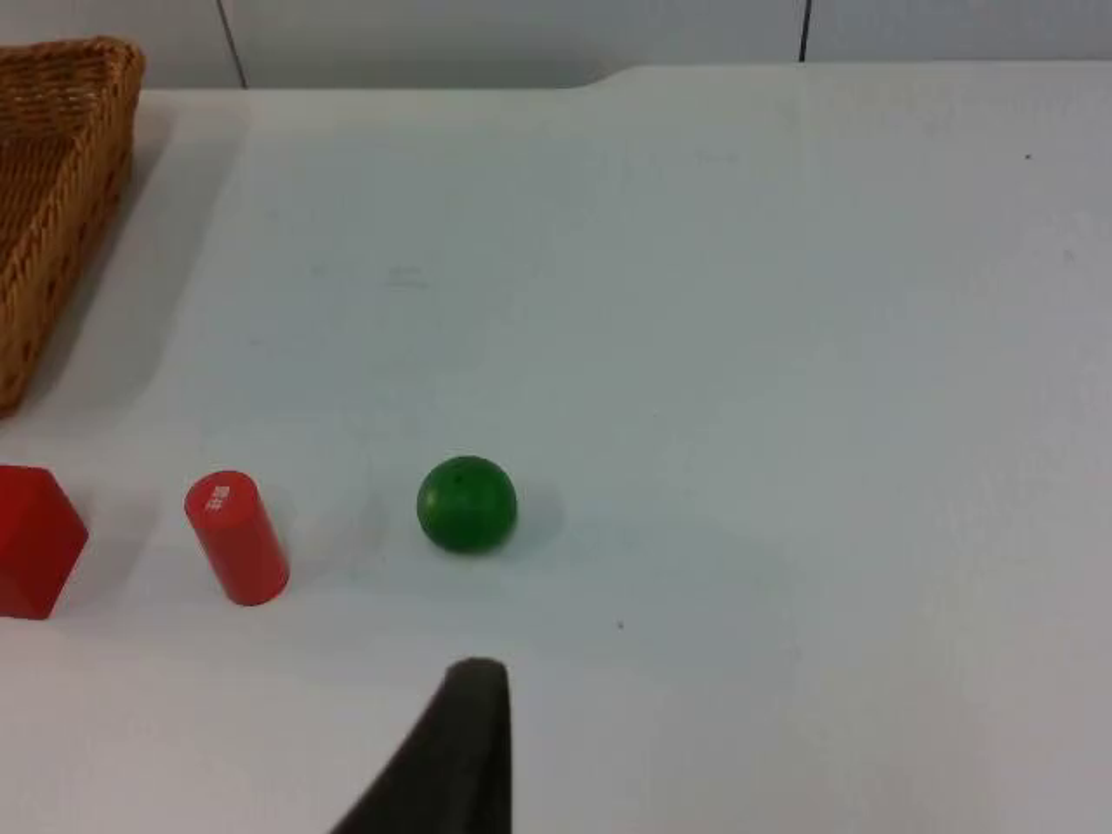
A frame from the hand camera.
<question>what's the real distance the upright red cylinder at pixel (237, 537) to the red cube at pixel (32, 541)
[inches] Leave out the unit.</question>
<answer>3.7</answer>
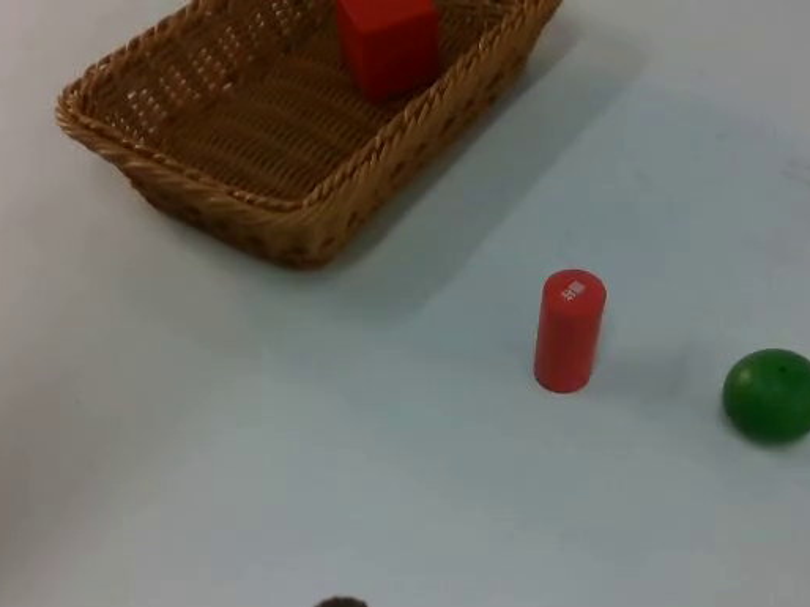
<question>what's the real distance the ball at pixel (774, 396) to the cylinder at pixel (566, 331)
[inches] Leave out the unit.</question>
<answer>3.7</answer>
